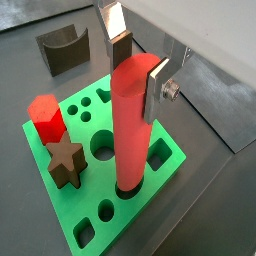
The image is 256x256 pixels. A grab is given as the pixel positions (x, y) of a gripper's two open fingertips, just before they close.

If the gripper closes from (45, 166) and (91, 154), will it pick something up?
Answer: Yes

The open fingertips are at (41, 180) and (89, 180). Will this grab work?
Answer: Yes

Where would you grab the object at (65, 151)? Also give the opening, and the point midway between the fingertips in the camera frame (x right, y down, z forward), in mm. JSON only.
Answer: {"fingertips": [[44, 178], [89, 150]], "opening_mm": 76, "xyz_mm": [-92, 43, 254]}

